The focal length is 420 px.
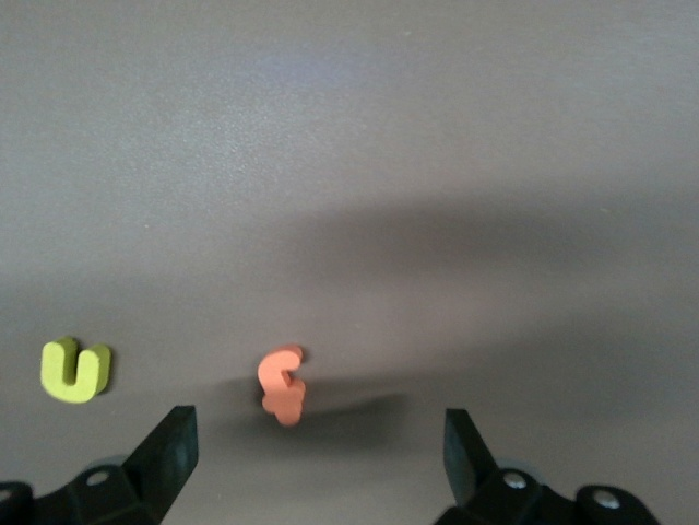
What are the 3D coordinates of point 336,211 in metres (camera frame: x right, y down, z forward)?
(-0.006, -0.020, 0.159)

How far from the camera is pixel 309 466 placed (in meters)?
0.179

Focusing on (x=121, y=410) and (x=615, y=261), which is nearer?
(x=615, y=261)

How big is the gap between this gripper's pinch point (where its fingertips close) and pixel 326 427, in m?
0.014

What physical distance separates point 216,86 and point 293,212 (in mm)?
53

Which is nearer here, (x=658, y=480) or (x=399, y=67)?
(x=399, y=67)

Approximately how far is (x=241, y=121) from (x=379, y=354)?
0.103 metres

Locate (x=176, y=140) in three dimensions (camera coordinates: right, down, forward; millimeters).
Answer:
(-66, -46, 157)

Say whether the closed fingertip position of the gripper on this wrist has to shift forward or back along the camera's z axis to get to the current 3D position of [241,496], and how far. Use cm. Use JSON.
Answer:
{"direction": "forward", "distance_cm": 1.9}

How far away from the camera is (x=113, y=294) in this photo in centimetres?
16.9

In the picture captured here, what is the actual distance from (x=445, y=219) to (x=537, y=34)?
0.232ft

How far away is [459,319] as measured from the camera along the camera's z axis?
6.47 inches

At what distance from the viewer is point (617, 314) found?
16.1 cm

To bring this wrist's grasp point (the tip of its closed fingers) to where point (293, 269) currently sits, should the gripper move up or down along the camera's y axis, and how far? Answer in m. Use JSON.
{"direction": "up", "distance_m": 0.058}

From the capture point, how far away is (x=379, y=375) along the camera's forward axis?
0.170 metres

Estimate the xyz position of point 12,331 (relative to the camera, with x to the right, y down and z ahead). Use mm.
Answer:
(-141, 28, 174)

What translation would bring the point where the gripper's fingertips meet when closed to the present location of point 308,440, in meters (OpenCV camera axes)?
(-0.007, 0.014, 0.013)

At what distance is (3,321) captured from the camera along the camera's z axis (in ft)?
0.569

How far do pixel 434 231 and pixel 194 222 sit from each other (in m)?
0.091

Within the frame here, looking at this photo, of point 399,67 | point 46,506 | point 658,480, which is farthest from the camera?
point 658,480

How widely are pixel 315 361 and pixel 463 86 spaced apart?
118 millimetres

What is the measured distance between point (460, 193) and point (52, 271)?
0.163 meters

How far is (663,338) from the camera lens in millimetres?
161

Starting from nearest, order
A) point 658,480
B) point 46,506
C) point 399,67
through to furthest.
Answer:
point 46,506, point 399,67, point 658,480

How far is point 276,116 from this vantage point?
154mm

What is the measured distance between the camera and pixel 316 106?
153 mm
